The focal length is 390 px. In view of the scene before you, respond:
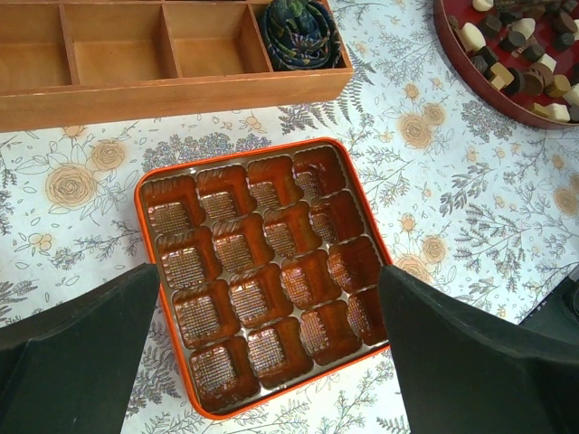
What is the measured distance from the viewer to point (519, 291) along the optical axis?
0.43 m

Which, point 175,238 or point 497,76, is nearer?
point 175,238

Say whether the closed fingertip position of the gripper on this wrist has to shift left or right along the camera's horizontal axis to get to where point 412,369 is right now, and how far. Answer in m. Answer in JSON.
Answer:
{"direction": "right", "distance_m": 0.044}

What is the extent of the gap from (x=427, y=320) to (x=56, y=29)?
38.9cm

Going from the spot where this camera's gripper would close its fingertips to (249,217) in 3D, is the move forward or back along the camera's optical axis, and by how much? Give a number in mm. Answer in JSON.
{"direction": "forward", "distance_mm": 181}

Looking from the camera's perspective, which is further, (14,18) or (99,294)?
(14,18)

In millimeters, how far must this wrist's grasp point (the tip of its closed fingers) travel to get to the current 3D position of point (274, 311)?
185

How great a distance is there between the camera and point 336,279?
328mm

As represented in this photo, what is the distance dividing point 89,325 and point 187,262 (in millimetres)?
234

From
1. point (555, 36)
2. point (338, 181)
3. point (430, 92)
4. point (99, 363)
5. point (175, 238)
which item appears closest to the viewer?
point (99, 363)

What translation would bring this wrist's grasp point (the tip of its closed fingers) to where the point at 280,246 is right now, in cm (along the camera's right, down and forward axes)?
(0.0, 0.5, 18.4)

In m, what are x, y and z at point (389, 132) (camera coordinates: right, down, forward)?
(0.112, -0.096, 0.446)

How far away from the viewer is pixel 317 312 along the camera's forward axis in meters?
0.31

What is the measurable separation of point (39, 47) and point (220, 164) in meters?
0.21

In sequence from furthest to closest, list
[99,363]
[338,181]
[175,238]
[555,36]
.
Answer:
[555,36] > [338,181] > [175,238] > [99,363]

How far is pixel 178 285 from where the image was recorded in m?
0.31

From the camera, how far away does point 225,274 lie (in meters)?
0.32

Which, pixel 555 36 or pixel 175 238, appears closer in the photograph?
pixel 175 238

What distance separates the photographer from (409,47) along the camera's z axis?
50.1 centimetres

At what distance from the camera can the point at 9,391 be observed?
6.3 centimetres

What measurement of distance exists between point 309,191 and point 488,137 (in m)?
0.28

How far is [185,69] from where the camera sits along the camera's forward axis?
1.262 feet

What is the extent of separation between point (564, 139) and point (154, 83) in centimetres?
53.0

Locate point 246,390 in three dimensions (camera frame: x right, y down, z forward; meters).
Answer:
(-0.032, 0.127, 0.281)

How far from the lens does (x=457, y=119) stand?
0.49 metres

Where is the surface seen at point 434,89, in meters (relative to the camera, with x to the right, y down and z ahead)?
(0.180, -0.159, 0.491)

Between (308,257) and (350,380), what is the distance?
0.389 ft
